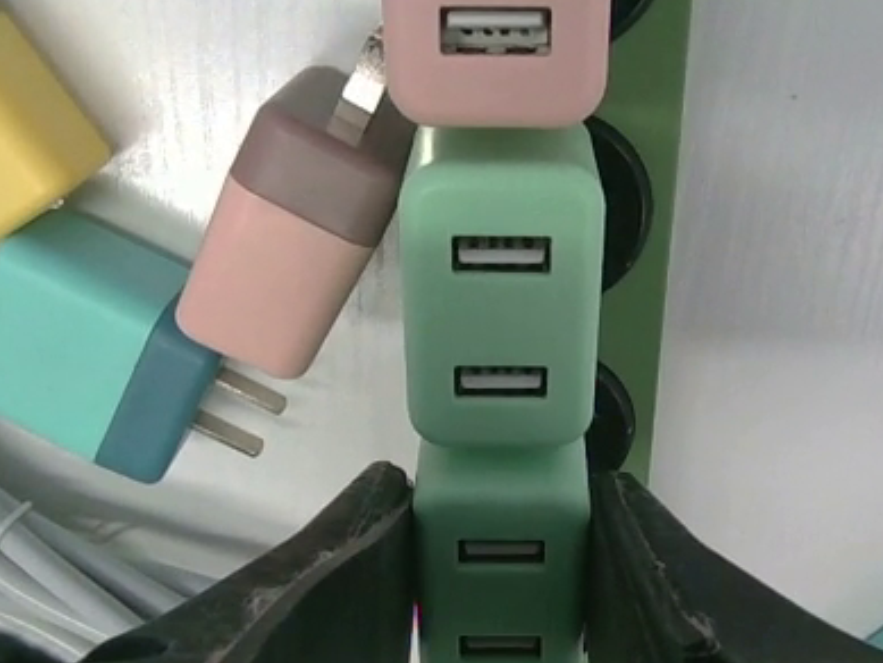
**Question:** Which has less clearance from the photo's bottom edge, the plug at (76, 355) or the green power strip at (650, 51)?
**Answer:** the plug

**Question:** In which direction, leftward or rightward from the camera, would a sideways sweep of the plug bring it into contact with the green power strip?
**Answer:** rightward

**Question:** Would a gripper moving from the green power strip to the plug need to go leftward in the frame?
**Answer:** yes

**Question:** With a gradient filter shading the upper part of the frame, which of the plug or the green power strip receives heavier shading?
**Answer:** the green power strip

